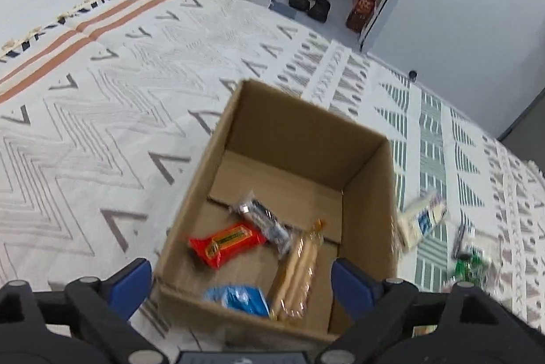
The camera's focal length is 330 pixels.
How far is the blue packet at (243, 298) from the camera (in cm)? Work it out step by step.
Actual size ≈ 4.7 cm
Endpoints: (208, 288), (267, 305)
Size in pixels = √((267 - 208)² + (305 - 288)²) = 61 px
Distance = focal length × actual size / size in pixels = 330 × 4.7 / 61 = 25.4 cm
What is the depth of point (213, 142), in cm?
23.3
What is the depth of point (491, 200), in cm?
45.8
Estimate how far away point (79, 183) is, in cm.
29.0
